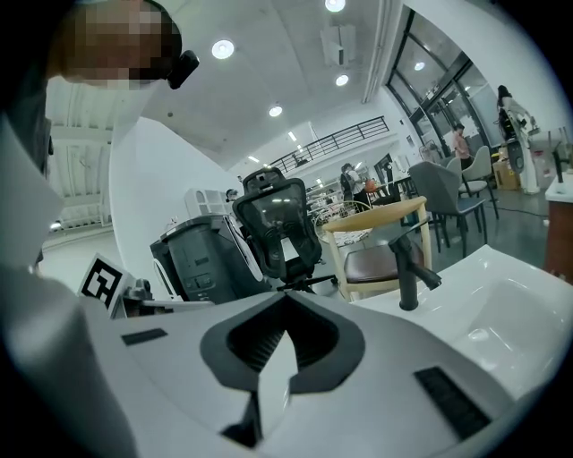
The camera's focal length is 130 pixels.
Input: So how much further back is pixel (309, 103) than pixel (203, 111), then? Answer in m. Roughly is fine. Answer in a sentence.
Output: The depth of pixel (309, 103) minus the depth of pixel (203, 111) comes out to 0.9 meters.
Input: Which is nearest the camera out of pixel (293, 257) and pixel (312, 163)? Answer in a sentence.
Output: Between pixel (312, 163) and pixel (293, 257), the nearer to the camera turns out to be pixel (293, 257).
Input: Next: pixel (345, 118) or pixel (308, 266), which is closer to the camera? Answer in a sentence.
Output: Of pixel (308, 266) and pixel (345, 118), the one nearer the lens is pixel (308, 266).
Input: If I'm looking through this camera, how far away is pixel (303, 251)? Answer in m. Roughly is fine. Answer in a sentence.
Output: In camera coordinates, pixel (303, 251) has a depth of 1.0 meters.
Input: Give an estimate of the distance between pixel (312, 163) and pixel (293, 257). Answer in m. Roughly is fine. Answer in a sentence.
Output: The real-world distance between pixel (312, 163) and pixel (293, 257) is approximately 5.0 meters.
